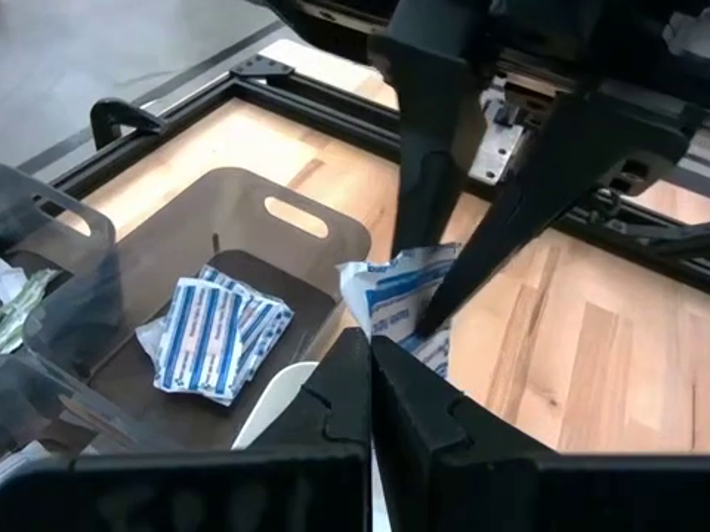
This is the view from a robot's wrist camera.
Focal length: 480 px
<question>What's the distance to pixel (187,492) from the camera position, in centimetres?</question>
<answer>About 3.5 centimetres.</answer>
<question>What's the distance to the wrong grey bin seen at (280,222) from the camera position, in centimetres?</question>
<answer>About 37.3 centimetres.</answer>
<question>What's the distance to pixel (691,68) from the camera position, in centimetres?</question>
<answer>About 9.8 centimetres.</answer>
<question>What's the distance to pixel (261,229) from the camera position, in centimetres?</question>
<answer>About 38.1 centimetres.</answer>
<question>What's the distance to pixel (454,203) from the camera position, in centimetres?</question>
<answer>About 14.0 centimetres.</answer>
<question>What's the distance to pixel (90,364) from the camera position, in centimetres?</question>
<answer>About 31.2 centimetres.</answer>
